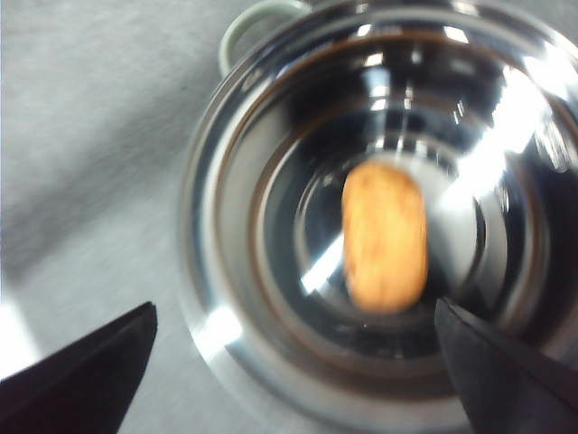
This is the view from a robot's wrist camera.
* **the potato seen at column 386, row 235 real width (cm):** 5.1
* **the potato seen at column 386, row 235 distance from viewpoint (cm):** 24.2
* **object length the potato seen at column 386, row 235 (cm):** 9.4
